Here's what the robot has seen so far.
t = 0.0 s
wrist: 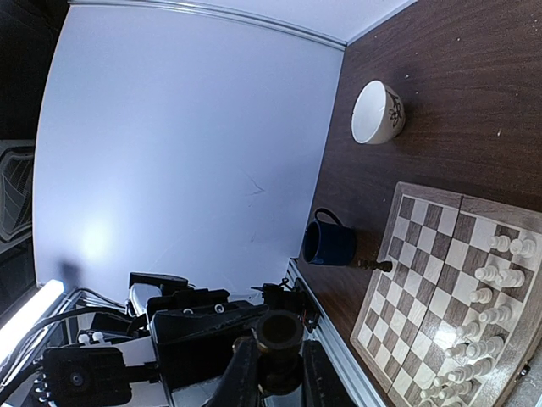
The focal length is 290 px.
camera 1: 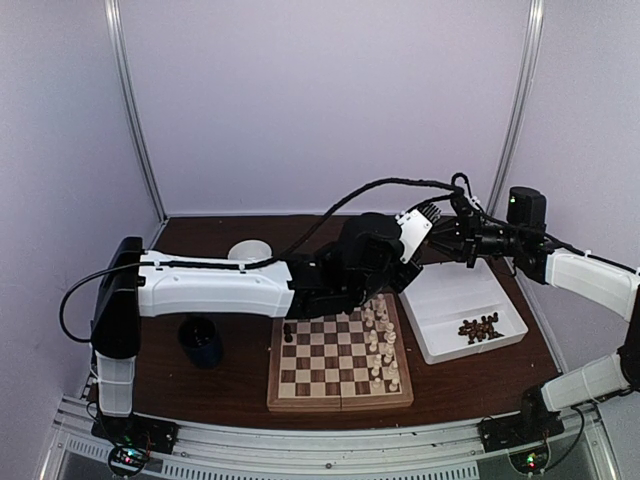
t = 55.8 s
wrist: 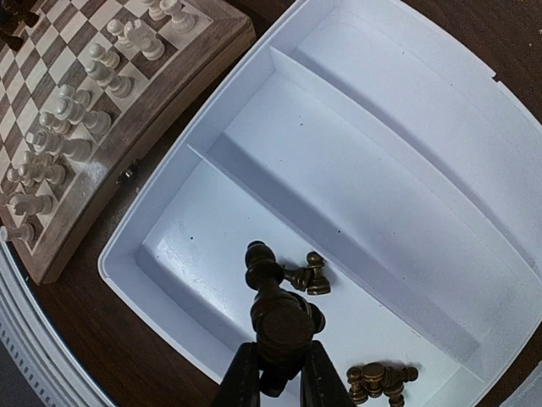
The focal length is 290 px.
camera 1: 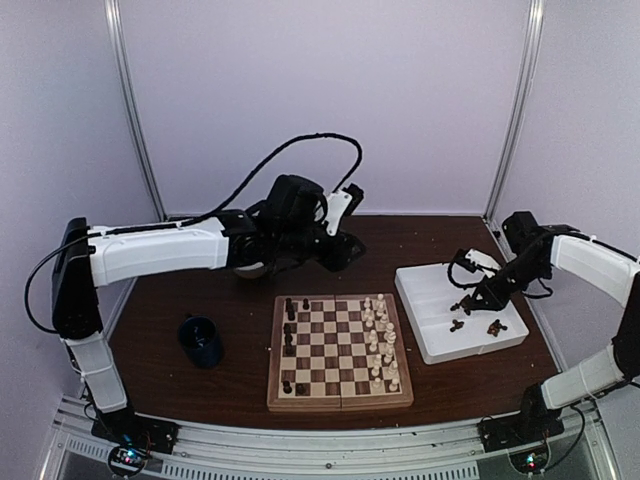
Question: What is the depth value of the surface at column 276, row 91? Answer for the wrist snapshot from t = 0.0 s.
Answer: 0.826 metres

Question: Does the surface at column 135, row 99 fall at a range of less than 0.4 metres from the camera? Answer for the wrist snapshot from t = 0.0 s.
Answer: no

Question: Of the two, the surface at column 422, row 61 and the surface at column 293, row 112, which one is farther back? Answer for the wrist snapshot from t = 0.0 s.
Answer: the surface at column 293, row 112

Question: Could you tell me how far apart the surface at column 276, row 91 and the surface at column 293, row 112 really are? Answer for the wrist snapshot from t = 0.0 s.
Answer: 0.081 metres

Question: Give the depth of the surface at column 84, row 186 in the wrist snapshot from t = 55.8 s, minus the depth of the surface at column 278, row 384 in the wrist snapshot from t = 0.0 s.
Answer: 0.104 metres

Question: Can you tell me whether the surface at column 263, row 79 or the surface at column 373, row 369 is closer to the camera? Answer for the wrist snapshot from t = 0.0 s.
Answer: the surface at column 373, row 369

